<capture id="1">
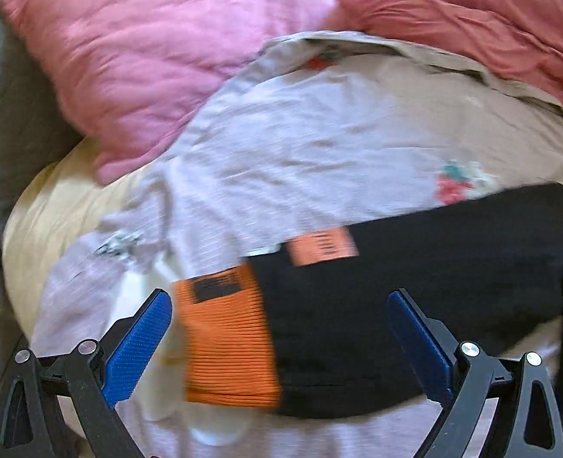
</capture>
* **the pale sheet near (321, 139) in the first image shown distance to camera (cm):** 27.0
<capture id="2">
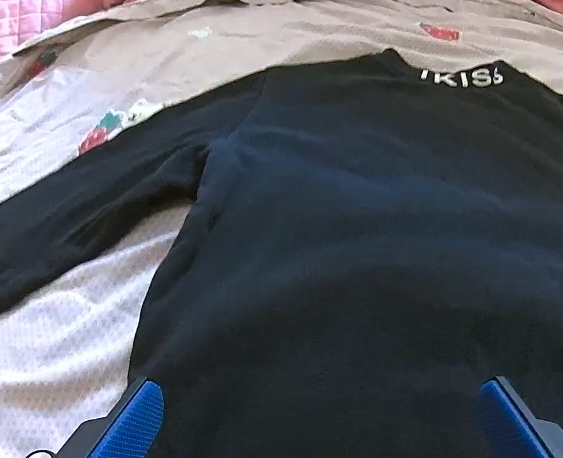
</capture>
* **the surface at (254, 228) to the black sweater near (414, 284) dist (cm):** 8.8
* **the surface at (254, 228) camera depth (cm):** 20.9
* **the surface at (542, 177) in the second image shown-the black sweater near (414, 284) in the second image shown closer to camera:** black sweater near (414, 284) in the second image shown
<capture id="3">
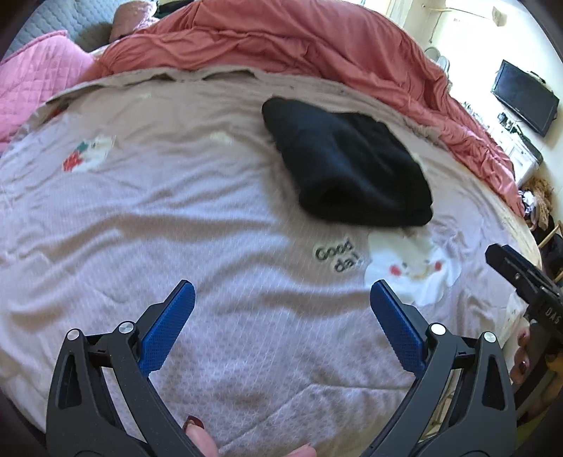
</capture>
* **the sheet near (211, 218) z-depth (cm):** 18.2
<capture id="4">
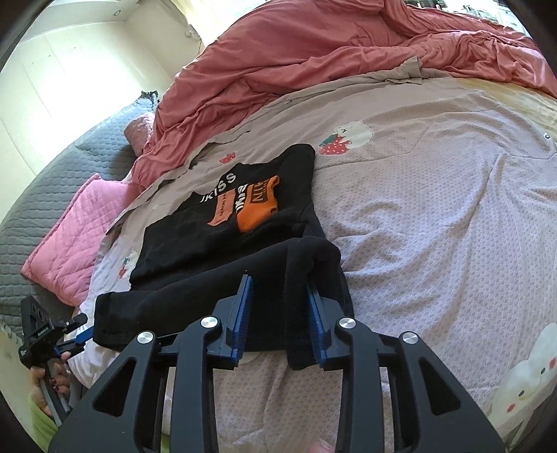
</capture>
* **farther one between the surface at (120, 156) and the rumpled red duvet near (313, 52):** surface at (120, 156)
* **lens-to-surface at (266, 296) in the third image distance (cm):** 14.5
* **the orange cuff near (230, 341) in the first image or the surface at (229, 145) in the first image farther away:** surface at (229, 145) in the first image
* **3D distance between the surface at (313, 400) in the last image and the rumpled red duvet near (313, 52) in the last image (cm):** 76.5
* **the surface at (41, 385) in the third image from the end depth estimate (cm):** 16.4
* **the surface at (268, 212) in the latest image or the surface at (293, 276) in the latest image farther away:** surface at (268, 212) in the latest image
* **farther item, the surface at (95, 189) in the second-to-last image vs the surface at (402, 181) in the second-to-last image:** surface at (402, 181) in the second-to-last image
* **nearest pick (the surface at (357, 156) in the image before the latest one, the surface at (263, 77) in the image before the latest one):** surface at (357, 156) in the image before the latest one
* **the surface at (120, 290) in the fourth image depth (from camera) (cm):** 39.4
